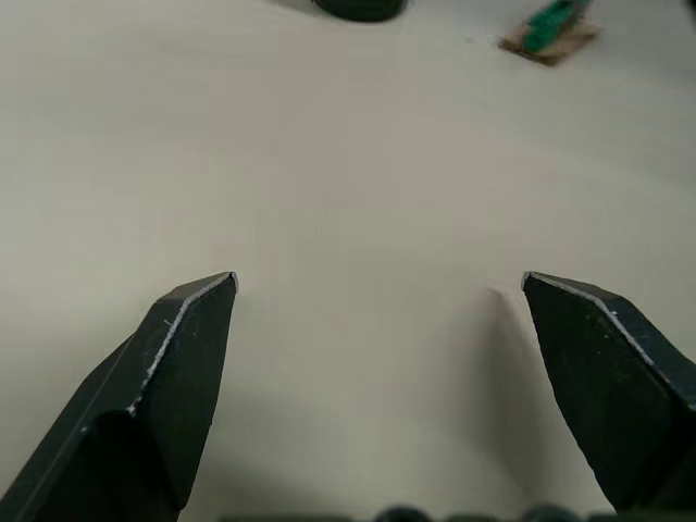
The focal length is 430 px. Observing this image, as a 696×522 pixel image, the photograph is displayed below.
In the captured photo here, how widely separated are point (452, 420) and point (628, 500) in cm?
3.4

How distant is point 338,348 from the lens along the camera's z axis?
0.097 meters

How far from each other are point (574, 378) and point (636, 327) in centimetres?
1.6

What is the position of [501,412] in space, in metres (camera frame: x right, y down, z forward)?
(0.034, 0.035, 0.094)

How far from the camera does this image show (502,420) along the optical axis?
9.3cm

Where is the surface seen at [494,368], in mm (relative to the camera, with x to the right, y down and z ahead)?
(34, 26, 100)

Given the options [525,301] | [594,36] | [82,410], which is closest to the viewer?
[82,410]

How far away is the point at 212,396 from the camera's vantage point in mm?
78

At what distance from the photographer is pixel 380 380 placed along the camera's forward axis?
95 millimetres

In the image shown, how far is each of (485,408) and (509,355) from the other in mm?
15

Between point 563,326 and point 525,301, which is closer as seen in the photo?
point 563,326

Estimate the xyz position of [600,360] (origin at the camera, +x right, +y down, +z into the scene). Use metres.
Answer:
(0.042, 0.018, 0.071)

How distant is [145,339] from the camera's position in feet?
0.214

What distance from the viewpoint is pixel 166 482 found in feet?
0.207

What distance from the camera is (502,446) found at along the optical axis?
8.9 cm

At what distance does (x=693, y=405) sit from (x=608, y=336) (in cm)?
1.5

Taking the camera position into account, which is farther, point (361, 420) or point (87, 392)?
point (361, 420)

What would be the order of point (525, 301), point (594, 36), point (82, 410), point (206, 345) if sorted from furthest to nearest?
point (594, 36) > point (525, 301) > point (206, 345) > point (82, 410)

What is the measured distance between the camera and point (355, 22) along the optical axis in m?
0.189

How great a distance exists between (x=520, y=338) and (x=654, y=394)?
4.5cm

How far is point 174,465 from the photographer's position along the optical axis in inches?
2.53

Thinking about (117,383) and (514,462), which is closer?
(117,383)
